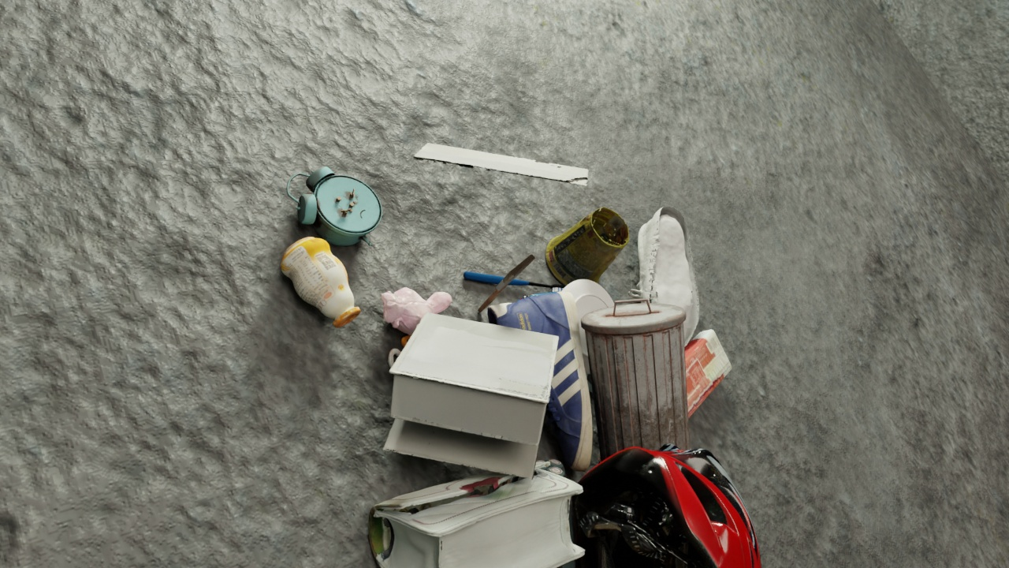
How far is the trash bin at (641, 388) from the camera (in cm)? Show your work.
Edges: (635, 298), (635, 446)
Actual size across the view ≈ 18.8 cm
Size in the image = 446 − 298 = 148 px
Focal length ≈ 720 px
Depth = focal length × actual size / size in the image = 720 × 18.8 / 148 = 91.5 cm
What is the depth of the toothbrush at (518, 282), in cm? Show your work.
Edges: (463, 273), (561, 288)
Actual size across the view ≈ 14.3 cm
Size in the image = √((561 − 463)² + (288 − 273)²) = 99 px
Depth = focal length × actual size / size in the image = 720 × 14.3 / 99 = 104.0 cm
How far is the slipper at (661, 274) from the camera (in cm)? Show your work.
Edges: (660, 208), (685, 342)
Actual size across the view ≈ 21.7 cm
Size in the image = √((685 − 660)² + (342 − 208)²) = 136 px
Depth = focal length × actual size / size in the image = 720 × 21.7 / 136 = 114.9 cm
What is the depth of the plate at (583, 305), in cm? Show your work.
Edges: (565, 286), (589, 373)
Actual size across the view ≈ 12.8 cm
Size in the image = √((589 − 565)² + (373 − 286)²) = 90 px
Depth = focal length × actual size / size in the image = 720 × 12.8 / 90 = 102.4 cm
